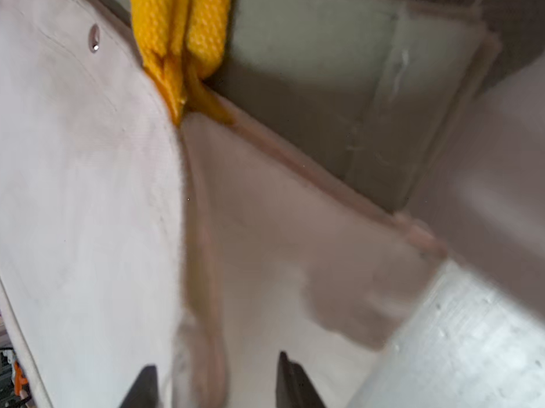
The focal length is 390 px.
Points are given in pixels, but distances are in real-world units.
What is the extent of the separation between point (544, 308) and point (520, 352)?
1.3 centimetres

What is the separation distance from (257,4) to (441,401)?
0.377 feet

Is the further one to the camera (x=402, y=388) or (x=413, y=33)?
(x=402, y=388)

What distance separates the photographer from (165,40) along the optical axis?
0.322 feet

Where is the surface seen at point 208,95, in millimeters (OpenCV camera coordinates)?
(-19, -30, 110)

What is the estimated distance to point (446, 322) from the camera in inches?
4.60

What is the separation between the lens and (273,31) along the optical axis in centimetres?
9.4

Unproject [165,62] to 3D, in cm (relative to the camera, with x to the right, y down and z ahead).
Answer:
(-3.0, -3.7, 10.3)

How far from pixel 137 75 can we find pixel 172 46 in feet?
0.084

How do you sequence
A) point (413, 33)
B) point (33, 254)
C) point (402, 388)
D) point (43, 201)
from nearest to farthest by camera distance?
point (413, 33), point (402, 388), point (43, 201), point (33, 254)

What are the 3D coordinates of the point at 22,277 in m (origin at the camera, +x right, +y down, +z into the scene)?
(-0.171, 0.046, 0.251)

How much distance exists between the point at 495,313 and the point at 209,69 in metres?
0.095

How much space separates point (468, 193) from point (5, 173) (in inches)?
10.79

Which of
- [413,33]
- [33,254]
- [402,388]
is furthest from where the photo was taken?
[33,254]

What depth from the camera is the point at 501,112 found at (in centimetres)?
9.4

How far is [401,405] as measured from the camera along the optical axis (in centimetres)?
13.5

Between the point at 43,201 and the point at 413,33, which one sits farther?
the point at 43,201

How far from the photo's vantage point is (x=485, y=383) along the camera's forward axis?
0.373 feet

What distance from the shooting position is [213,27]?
0.100 metres

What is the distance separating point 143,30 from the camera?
0.098 m

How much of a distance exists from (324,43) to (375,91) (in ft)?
0.051

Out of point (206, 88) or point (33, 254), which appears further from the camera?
point (33, 254)

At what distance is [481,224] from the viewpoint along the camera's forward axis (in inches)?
4.09
